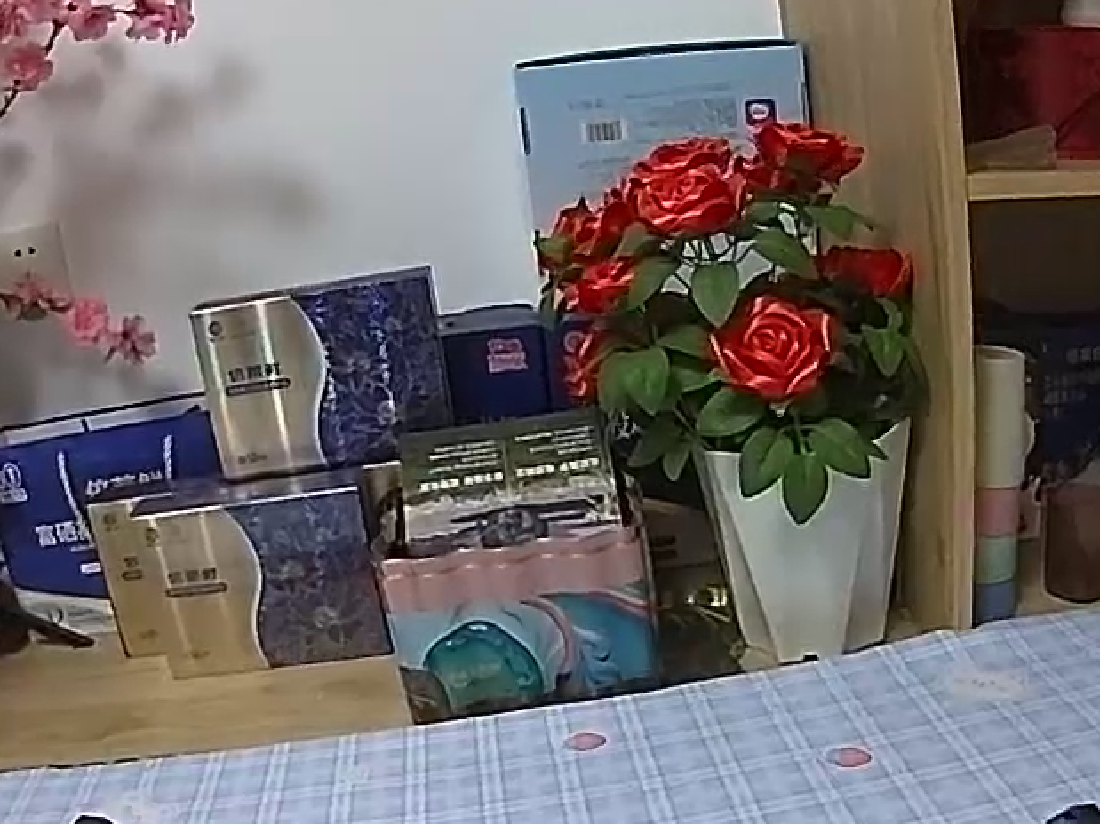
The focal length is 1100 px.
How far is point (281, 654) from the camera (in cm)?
96.9
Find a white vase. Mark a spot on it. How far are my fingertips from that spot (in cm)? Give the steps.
Where the fingertips would meet: pixel (577, 790), depth: about 13.1 cm
White vase: pixel (809, 579), depth: about 83.8 cm
Ahead = object depth - fingertip depth = 83.8 - 13.1 = 70.7 cm
Right of the fingertips: about 17.9 cm
Down from the fingertips: about 2.3 cm
Distance = sqrt(ahead^2 + right^2 + down^2) = sqrt(70.7^2 + 17.9^2 + 2.3^2) = 73.0 cm
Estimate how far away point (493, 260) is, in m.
1.079
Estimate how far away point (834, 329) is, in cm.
78.9
